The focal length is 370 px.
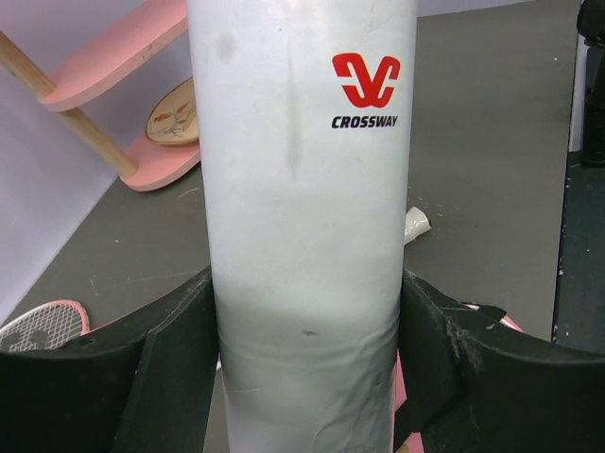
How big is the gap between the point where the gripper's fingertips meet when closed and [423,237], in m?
0.283

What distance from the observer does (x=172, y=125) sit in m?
0.651

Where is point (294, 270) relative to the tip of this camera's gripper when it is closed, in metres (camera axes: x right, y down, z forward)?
(-0.004, -0.008, -0.056)

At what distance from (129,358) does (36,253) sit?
70.0cm

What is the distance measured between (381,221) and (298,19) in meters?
0.051

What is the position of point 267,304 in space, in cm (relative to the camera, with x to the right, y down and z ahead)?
(-1.0, 2.0, 9.7)

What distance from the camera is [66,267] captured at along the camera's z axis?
0.591 m

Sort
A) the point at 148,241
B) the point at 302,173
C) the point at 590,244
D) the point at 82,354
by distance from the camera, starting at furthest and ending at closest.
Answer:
1. the point at 148,241
2. the point at 590,244
3. the point at 302,173
4. the point at 82,354

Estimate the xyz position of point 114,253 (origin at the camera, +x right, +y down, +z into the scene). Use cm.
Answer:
(-29.8, 4.1, 56.8)

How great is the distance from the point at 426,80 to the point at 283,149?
1.770 feet

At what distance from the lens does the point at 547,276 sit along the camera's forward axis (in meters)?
0.335

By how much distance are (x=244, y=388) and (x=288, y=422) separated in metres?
0.016

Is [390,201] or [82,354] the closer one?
[82,354]

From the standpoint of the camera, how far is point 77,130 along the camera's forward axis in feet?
1.782

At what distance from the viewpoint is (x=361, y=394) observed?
10.8 cm

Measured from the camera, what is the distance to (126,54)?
487mm

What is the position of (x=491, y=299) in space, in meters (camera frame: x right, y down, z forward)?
(0.171, 0.068, 0.342)

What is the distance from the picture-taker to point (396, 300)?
0.373 ft

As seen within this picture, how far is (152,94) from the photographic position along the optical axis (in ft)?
2.574

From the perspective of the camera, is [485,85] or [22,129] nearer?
[485,85]

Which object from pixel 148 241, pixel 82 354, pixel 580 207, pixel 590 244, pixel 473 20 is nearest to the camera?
pixel 82 354

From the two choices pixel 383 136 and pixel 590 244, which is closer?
pixel 383 136

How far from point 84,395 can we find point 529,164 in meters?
0.461

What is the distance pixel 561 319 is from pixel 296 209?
323 millimetres

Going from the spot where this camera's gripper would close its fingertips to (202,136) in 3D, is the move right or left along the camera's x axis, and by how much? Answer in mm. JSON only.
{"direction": "left", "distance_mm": 29}

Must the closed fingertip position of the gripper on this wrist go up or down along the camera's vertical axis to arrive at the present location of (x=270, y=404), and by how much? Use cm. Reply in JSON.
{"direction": "down", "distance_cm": 3.2}

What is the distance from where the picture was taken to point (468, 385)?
74 mm
